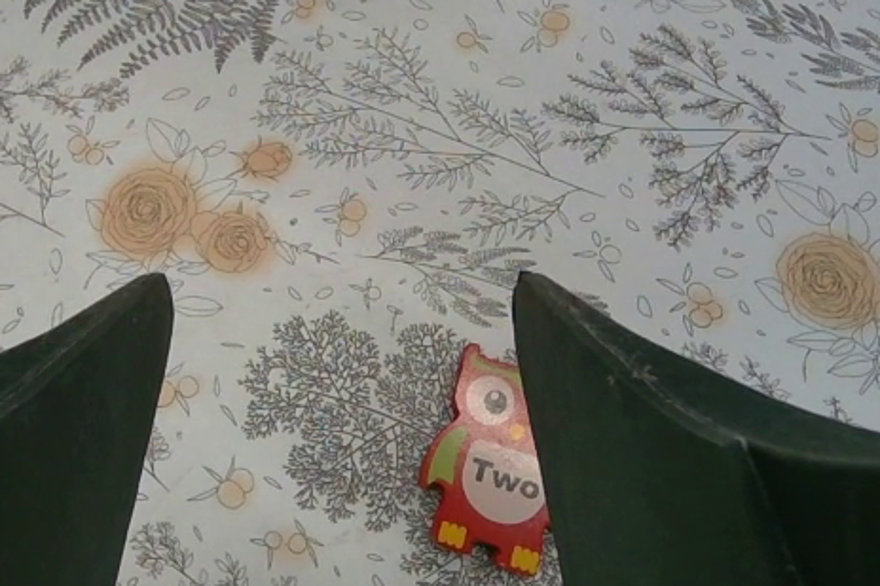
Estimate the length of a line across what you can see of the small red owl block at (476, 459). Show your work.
True size ≈ 6.3 cm
Edges: (459, 376), (498, 564)
Size in the image = √((498 - 459)² + (564 - 376)²) = 192 px
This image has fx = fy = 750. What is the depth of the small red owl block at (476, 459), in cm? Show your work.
Distance = focal length · true size / size in the image = 750 · 6.3 / 192 = 24.6 cm
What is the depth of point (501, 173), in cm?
31.7
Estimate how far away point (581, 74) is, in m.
0.333
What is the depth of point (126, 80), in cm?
34.6
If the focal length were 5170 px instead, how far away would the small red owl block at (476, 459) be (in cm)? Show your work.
Distance = focal length · true size / size in the image = 5170 · 6.3 / 192 = 169.6 cm
